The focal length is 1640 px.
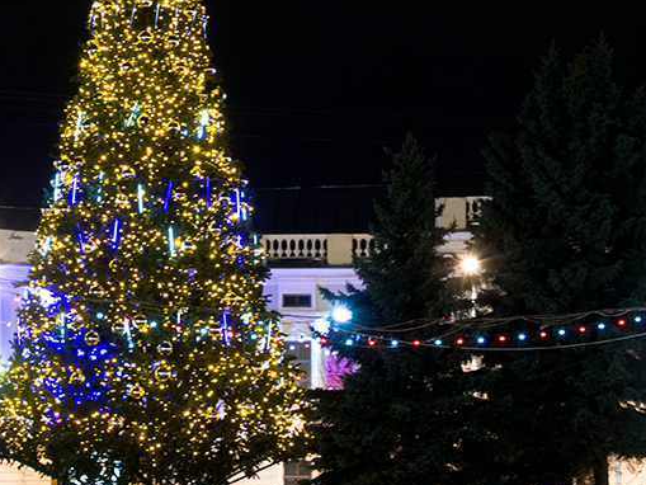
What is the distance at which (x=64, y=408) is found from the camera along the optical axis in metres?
29.6

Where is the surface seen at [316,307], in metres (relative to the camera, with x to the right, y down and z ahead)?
(-0.21, 1.97, 49.87)

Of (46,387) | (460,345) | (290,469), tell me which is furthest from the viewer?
(290,469)

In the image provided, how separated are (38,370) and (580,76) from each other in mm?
15316

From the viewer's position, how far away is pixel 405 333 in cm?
3671

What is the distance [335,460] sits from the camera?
36275 millimetres

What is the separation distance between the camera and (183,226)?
99.6 ft

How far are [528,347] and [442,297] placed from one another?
2.36 meters

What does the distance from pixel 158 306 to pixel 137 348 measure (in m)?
0.85

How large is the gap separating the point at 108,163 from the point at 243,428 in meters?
5.47

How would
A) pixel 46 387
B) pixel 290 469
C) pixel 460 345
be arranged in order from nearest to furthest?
pixel 46 387 → pixel 460 345 → pixel 290 469

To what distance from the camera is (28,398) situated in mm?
29816

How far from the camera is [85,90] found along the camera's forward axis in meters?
30.9

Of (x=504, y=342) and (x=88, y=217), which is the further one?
(x=504, y=342)

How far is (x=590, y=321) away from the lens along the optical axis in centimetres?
3758

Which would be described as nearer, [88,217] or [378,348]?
[88,217]

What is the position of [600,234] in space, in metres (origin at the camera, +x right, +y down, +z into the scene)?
(6.20, -0.20, 37.69)

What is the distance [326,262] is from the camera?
50.3m

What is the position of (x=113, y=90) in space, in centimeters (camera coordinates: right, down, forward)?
(-393, -285, 3054)

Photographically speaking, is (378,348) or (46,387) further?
(378,348)

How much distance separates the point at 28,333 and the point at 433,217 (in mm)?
10988

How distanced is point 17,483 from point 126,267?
2013cm

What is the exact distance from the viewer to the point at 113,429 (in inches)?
1158
